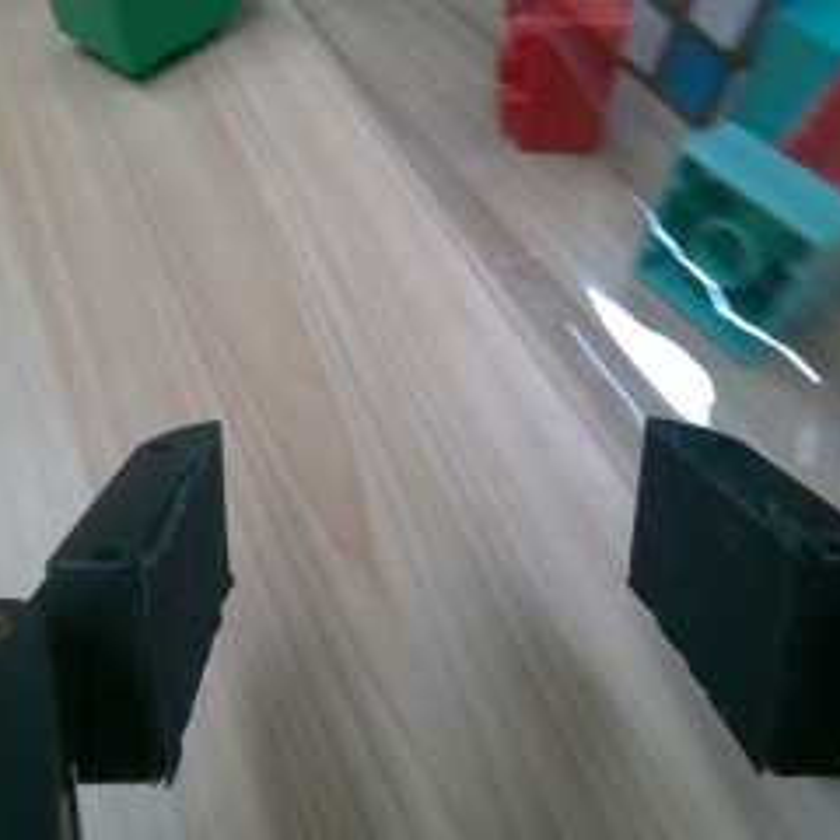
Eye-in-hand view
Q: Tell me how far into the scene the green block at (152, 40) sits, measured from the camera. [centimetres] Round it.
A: Looks like 19 cm.
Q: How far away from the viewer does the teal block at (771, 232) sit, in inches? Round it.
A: Roughly 5 in from the viewpoint.
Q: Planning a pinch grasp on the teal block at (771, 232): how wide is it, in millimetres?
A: Somewhere near 40 mm.
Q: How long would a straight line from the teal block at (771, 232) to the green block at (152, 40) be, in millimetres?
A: 150 mm or so.
